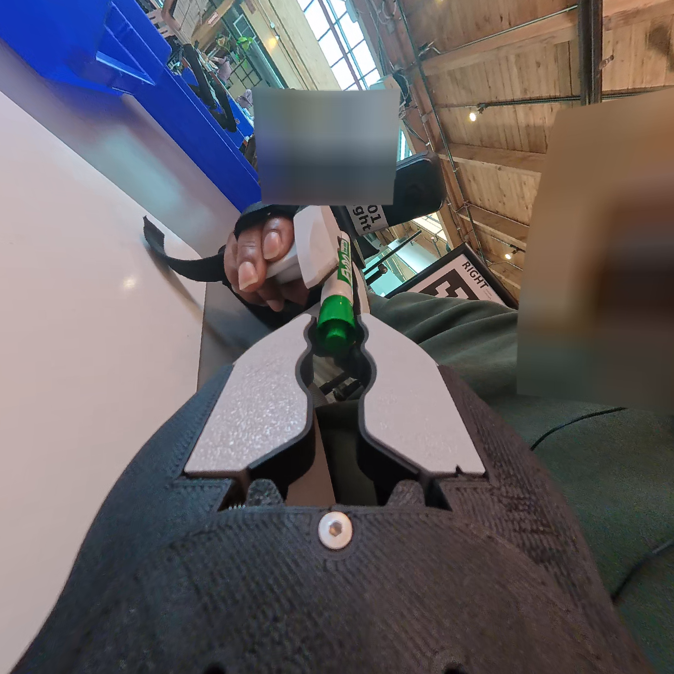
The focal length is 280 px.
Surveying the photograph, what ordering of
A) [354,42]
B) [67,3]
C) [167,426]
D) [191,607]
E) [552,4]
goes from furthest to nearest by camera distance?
[354,42], [552,4], [67,3], [167,426], [191,607]

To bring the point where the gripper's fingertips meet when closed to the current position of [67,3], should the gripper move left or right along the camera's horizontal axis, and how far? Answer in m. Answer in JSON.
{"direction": "left", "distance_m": 0.227}

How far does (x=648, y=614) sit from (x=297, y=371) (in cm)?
22.0

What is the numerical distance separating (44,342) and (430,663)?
0.174m

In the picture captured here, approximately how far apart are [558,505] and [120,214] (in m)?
0.317

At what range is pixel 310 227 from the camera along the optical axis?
0.467ft

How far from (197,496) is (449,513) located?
0.164 ft

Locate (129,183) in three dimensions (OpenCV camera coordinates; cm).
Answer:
(-20.6, -15.2, 28.1)

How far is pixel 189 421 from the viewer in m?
0.074

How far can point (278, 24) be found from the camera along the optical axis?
4801 millimetres

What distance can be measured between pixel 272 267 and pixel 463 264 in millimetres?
782

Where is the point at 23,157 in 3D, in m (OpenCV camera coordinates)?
(-0.203, -0.116, 0.183)

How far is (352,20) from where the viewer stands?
453.8 centimetres

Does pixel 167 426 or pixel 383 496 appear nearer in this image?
pixel 167 426

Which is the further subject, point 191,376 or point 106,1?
point 106,1

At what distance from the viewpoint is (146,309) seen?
0.194 metres

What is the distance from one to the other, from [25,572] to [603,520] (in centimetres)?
27.4

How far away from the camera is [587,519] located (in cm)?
17.6

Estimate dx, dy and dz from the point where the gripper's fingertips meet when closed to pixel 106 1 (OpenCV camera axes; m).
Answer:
(-0.196, -0.276, 0.096)

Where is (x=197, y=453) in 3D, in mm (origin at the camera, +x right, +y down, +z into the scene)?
(-33, 27, 67)

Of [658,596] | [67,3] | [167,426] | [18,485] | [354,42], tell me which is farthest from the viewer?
[354,42]

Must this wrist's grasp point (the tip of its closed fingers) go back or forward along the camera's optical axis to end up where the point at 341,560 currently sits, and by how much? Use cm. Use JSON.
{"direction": "back", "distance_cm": 9.8}

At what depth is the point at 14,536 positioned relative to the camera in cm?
8.7

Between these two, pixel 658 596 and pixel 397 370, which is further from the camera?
pixel 658 596

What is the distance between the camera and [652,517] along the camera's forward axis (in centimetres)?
16.5

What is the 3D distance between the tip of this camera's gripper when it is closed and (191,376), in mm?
114

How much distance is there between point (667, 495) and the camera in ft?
0.557
